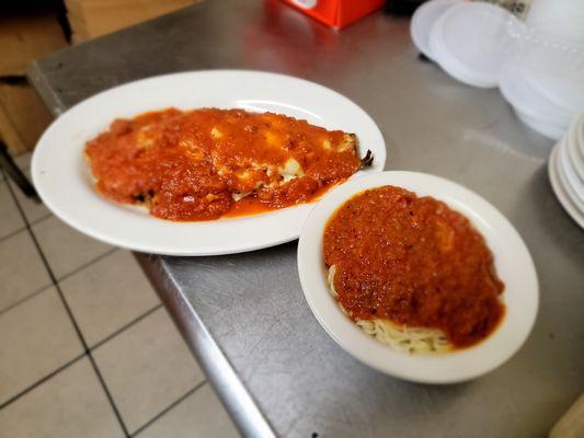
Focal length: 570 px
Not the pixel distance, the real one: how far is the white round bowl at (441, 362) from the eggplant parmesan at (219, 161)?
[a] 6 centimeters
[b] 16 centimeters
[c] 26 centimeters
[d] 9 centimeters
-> [c] 26 centimeters
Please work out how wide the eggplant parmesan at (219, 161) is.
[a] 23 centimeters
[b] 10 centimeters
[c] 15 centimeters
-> [b] 10 centimeters
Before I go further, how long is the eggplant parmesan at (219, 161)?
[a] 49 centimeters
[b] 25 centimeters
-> [b] 25 centimeters
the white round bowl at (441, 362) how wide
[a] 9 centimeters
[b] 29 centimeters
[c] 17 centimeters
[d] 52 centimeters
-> [c] 17 centimeters
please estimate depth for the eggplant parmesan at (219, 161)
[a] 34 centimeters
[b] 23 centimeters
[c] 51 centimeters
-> [c] 51 centimeters
